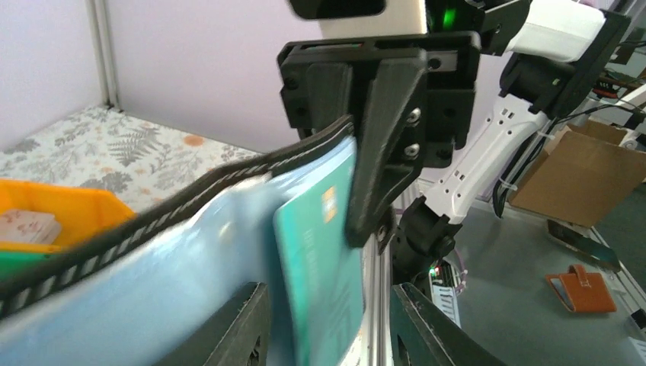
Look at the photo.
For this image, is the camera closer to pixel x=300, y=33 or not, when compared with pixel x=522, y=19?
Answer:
Nope
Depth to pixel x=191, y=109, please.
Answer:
0.832m
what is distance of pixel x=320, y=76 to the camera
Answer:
0.152m
